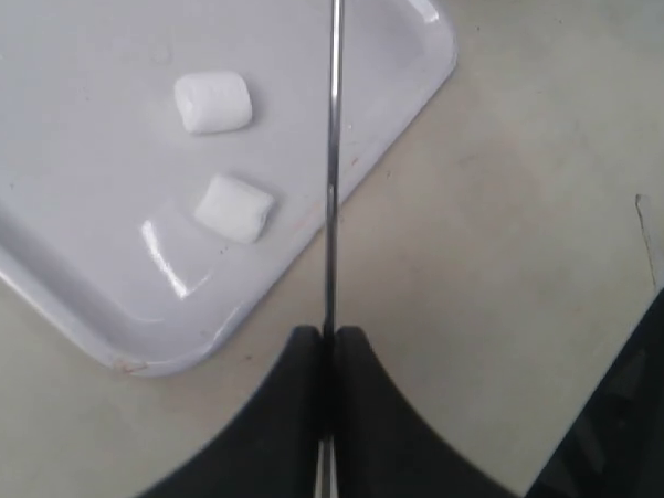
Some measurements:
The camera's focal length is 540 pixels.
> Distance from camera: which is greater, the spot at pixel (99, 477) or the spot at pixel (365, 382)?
the spot at pixel (99, 477)
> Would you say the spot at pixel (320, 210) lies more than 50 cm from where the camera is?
no
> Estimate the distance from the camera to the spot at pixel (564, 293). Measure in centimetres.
32.1 cm
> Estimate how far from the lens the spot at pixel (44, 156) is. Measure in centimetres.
18.8 cm
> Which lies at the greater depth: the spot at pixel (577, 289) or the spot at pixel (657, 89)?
the spot at pixel (657, 89)
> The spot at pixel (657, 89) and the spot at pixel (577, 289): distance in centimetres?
22.3 cm
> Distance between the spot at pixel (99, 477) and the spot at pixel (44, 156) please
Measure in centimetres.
10.8 cm
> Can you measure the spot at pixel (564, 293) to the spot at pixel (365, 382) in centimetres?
26.2 cm
